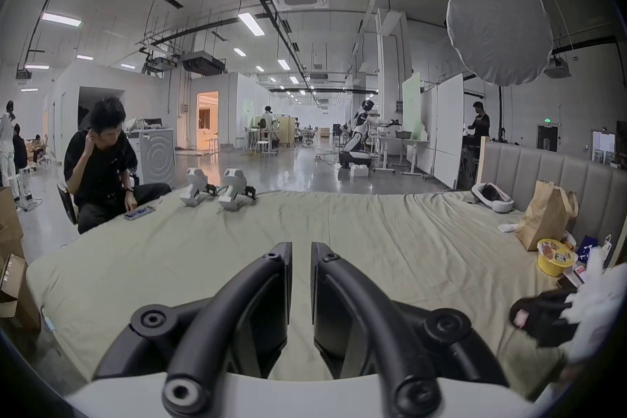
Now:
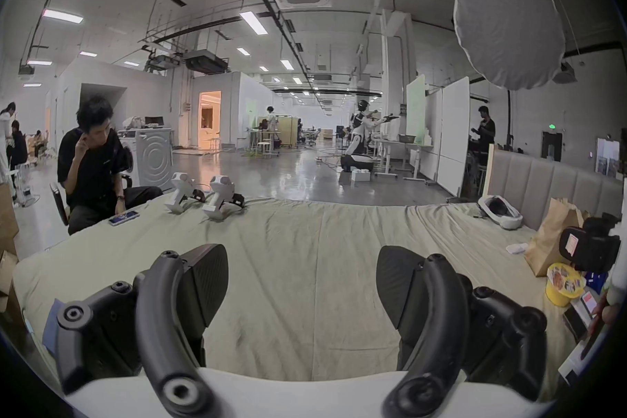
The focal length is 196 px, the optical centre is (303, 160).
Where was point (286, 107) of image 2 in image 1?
[282, 107]
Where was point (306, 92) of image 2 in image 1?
[302, 91]
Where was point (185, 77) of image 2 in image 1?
[182, 78]
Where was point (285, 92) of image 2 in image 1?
[281, 91]
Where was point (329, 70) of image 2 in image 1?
[326, 69]
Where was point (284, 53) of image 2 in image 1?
[281, 53]
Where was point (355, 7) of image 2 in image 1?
[350, 6]
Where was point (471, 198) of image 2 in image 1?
[466, 189]
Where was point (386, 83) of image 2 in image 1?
[382, 80]
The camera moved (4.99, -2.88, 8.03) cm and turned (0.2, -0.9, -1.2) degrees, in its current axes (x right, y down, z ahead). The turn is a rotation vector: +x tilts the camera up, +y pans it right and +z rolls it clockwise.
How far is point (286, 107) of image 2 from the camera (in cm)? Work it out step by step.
Same point in image 1: (282, 107)
Lens distortion: small
Corrected for the turn = (282, 107) rotated by (-0.2, 0.9, 1.2) degrees = (286, 107)
Shift in x = 286 - 286 = 0 px, too small to triangulate
Depth by eye ≈ 728.3 cm
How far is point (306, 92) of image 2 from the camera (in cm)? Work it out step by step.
Same point in image 1: (302, 91)
Lens distortion: small
Corrected for the turn = (302, 91) rotated by (-0.2, 0.9, 1.2) degrees = (307, 92)
Shift in x = 307 - 306 = 1 px, too small to triangulate
Depth by eye ≈ 701.3 cm
